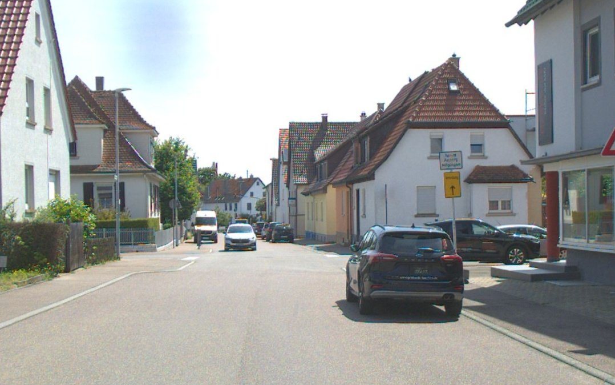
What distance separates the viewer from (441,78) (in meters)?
48.3

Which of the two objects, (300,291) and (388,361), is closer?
(388,361)

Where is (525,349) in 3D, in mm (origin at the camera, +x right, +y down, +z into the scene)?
(2764, 1893, 11573)

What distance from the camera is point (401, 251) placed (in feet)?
50.0

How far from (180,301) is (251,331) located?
18.1 ft

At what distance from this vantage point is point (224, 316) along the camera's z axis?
15538 millimetres

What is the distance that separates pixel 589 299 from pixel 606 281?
4.09 metres

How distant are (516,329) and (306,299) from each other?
6.58 meters

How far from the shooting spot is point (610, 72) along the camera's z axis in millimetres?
20371

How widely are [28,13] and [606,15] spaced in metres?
18.2

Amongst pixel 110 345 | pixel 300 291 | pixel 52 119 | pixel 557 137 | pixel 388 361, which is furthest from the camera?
pixel 52 119

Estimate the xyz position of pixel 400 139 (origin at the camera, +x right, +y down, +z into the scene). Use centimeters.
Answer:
(471, -257, 4667)

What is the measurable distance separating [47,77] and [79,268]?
7.71 metres

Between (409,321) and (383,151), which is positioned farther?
(383,151)

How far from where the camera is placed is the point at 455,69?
48.8m

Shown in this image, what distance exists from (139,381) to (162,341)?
305cm

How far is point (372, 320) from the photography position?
15.0m

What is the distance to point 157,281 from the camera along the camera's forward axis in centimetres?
2511

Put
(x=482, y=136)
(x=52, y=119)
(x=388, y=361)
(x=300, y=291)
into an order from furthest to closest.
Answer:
(x=482, y=136) > (x=52, y=119) > (x=300, y=291) > (x=388, y=361)

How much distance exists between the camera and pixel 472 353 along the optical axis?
11.2 m

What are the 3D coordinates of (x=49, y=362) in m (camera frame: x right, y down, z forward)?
(-2.95, 1.85, 10.56)

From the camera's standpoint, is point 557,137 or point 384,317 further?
point 557,137

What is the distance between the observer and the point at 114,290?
21809 millimetres
